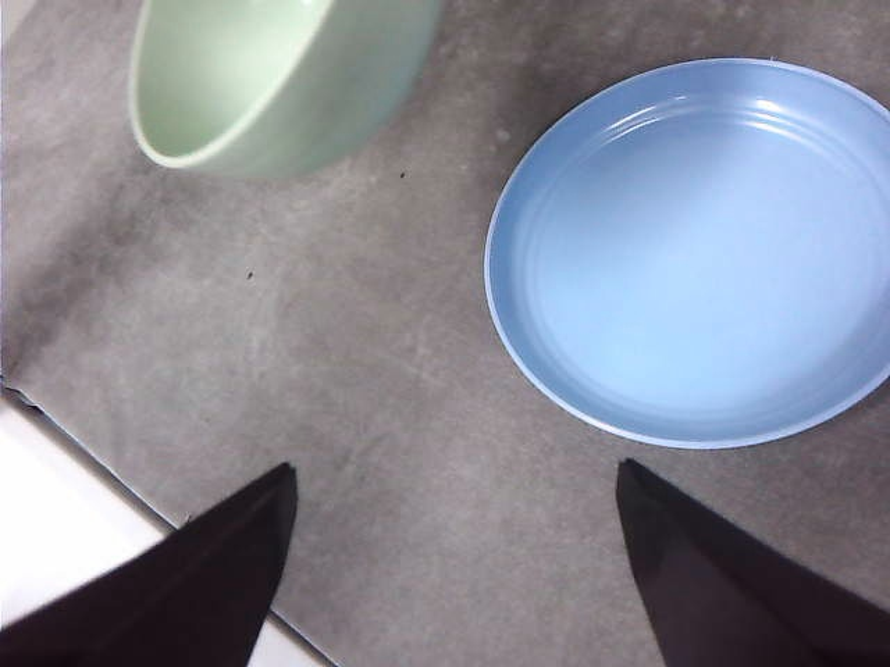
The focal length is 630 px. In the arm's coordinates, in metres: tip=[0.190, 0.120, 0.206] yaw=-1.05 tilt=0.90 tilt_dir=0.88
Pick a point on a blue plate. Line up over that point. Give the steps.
Blue plate: at (704, 250)
Spot straight below the gripper: (622, 571)
Error right in the image ≈ 0.058 m
Error up in the image ≈ 0.147 m
Image right, in the arm's axes = (cos(yaw), sin(yaw)) = (cos(-1.05), sin(-1.05)) = (0.498, -0.867)
Image up, in the arm's axes = (-sin(yaw), cos(yaw)) = (0.867, 0.498)
Move = error right × image right + error up × image up = 0.058 × (0.498, -0.867) + 0.147 × (0.867, 0.498) = (0.156, 0.023) m
Goal = tip + move = (0.190, 0.120) + (0.156, 0.023) = (0.346, 0.143) m
Distance to move = √(0.156² + 0.023²) = 0.158 m
Lined up before moving (within 0.02 m)? 0.158 ≥ 0.02, so no
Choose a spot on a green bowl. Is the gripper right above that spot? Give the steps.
Green bowl: at (280, 78)
Spot straight below the gripper: (622, 571)
Error right in the image ≈ -0.057 m
Error up in the image ≈ 0.126 m
Image right, in the arm's axes = (cos(yaw), sin(yaw)) = (cos(-1.05), sin(-1.05)) = (0.498, -0.867)
Image up, in the arm's axes = (-sin(yaw), cos(yaw)) = (0.867, 0.498)
Move = error right × image right + error up × image up = -0.057 × (0.498, -0.867) + 0.126 × (0.867, 0.498) = (0.081, 0.112) m
Goal = tip + move = (0.190, 0.120) + (0.081, 0.112) = (0.271, 0.232) m
Distance to move = √(0.081² + 0.112²) = 0.138 m
Lined up (within 0.02 m)? 0.138 ≥ 0.02, so no
